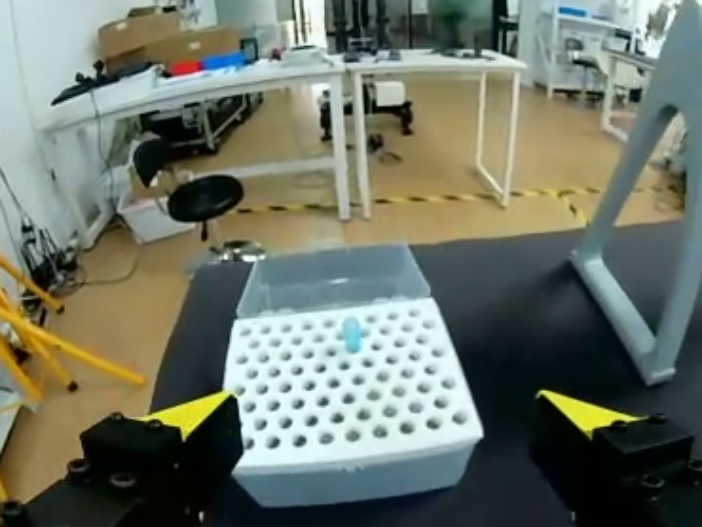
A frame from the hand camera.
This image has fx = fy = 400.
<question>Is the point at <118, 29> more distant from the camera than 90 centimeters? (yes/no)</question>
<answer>yes</answer>
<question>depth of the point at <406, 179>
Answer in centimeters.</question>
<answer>roughly 227.3 centimeters</answer>
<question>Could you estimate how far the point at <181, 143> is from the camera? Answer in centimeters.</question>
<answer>roughly 278.4 centimeters</answer>
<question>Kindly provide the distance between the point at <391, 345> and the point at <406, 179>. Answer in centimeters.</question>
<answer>roughly 213.9 centimeters</answer>
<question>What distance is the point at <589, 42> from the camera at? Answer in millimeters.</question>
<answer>roughly 3504 millimeters</answer>
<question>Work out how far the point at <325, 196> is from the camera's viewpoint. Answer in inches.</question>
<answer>roughly 85.9 inches</answer>
